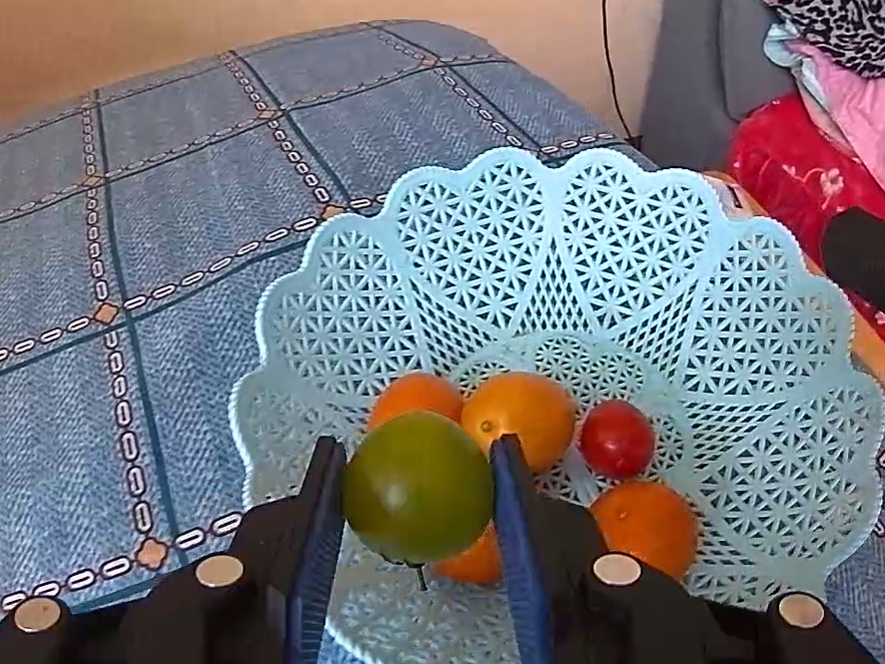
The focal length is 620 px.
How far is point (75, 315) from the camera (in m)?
0.277
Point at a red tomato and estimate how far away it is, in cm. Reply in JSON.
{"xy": [615, 438], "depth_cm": 19.7}
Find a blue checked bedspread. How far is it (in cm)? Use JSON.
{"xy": [53, 283], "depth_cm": 28.9}
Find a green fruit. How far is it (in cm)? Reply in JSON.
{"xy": [420, 492], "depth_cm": 10.6}
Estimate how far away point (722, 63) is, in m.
1.250
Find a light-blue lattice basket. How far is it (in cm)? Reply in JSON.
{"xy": [604, 274], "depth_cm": 26.2}
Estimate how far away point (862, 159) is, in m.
1.008
